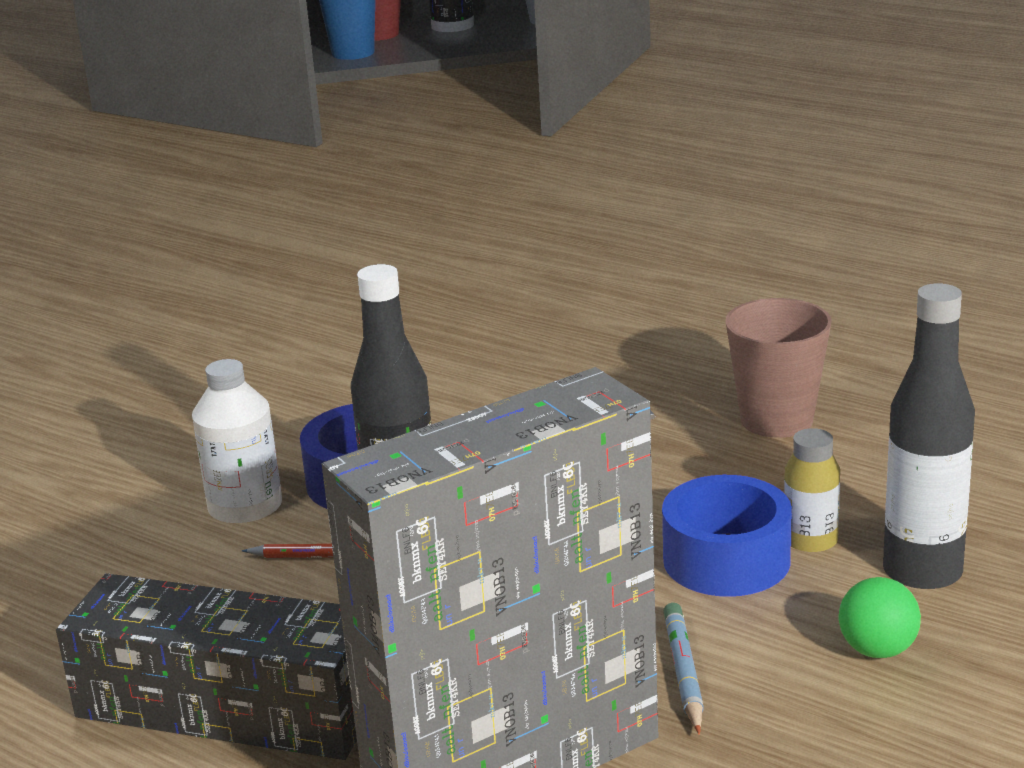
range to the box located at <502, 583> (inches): 40.8
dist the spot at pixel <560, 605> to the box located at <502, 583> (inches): 2.0
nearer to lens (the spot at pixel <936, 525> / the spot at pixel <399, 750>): spot at pixel <399, 750>
